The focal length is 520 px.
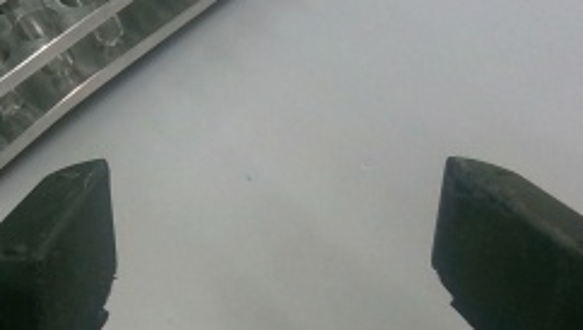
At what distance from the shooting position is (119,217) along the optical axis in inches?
7.65

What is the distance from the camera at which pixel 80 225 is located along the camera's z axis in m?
0.082

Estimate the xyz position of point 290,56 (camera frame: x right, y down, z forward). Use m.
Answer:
(-0.001, -0.048, 0.240)

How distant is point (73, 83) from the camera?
212 mm

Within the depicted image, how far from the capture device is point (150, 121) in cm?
22.1

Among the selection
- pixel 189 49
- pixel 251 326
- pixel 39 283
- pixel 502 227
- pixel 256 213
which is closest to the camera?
pixel 39 283

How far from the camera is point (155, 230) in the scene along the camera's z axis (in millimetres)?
191

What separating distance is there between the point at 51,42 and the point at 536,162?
186mm

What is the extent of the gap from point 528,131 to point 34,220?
0.189 m

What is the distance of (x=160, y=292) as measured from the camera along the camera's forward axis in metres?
0.176

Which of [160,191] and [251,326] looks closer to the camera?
[251,326]

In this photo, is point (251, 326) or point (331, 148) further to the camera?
point (331, 148)

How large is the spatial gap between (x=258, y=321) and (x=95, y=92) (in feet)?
0.431

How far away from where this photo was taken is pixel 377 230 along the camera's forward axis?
0.618 ft

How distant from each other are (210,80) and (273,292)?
0.340 ft

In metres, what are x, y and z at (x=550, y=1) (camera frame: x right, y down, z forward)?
(0.116, -0.073, 0.254)

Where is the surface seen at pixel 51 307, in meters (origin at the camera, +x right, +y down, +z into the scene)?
(-0.034, 0.020, 0.069)

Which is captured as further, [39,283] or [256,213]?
[256,213]

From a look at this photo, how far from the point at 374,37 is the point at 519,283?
0.584ft

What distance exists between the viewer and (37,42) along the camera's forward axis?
0.624 feet

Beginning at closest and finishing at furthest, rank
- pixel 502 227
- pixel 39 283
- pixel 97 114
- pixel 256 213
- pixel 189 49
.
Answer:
pixel 39 283, pixel 502 227, pixel 256 213, pixel 97 114, pixel 189 49

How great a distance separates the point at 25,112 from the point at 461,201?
176mm

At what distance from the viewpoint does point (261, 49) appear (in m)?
0.243
